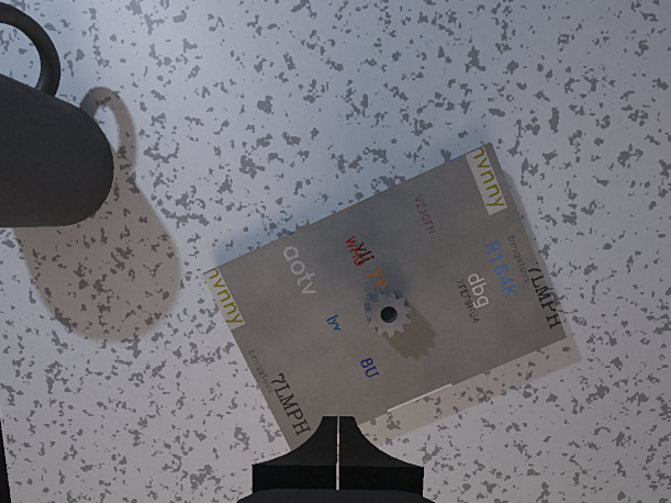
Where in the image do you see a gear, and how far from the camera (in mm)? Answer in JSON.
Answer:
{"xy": [389, 317], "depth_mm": 209}

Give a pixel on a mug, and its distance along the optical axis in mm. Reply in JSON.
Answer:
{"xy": [41, 143], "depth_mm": 181}

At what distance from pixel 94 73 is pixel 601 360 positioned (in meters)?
0.43

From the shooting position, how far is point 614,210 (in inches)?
9.30

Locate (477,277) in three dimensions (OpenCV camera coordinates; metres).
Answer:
(0.096, 0.018, 0.218)

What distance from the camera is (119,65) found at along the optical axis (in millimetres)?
232

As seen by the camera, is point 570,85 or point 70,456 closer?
point 570,85

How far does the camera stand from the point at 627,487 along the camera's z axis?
0.845 ft

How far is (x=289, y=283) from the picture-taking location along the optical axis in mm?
220

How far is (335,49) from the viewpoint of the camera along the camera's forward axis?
22.8 centimetres

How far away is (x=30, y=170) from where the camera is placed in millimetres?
177

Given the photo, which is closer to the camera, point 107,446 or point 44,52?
point 44,52

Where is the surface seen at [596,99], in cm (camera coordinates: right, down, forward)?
(18.6, -10.8, 22.9)

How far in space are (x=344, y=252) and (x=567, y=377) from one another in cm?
20.4

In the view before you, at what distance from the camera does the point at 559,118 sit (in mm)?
231

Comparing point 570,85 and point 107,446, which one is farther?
point 107,446

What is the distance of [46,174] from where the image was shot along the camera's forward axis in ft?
0.61

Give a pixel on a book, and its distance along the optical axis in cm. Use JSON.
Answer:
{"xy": [407, 248], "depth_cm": 21.7}

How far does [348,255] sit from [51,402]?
0.871 ft
